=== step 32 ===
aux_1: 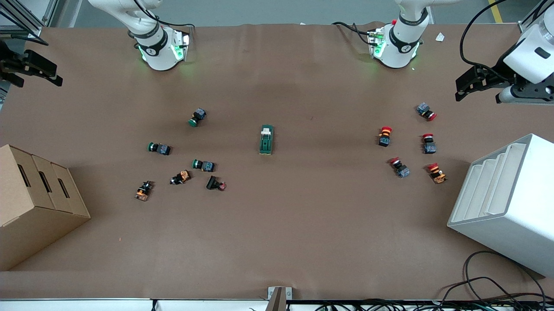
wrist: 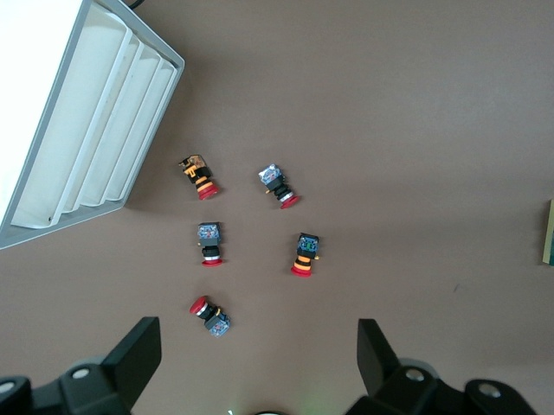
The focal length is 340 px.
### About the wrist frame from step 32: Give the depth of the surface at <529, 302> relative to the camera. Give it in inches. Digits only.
25.5

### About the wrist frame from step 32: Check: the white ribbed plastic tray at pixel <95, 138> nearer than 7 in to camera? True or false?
false

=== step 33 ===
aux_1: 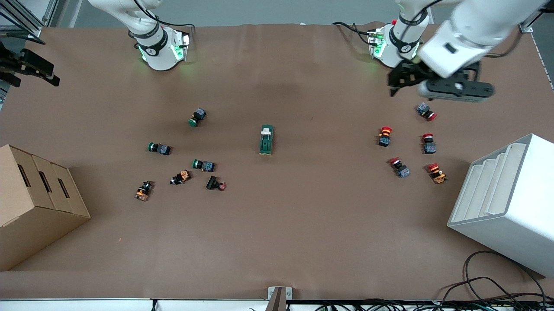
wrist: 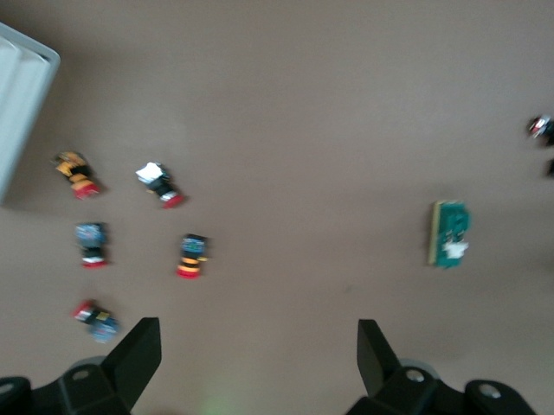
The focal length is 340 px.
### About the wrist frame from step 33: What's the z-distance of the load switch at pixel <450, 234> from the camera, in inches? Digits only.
23.7

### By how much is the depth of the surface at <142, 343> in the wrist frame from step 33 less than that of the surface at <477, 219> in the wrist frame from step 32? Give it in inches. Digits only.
19.2

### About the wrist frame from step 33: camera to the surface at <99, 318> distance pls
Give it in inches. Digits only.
23.9

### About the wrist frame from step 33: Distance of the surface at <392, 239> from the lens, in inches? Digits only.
25.1

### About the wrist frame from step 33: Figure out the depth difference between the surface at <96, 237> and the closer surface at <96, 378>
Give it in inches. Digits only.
18.5

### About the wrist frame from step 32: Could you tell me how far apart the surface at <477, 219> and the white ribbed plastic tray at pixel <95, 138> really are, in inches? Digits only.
25.3

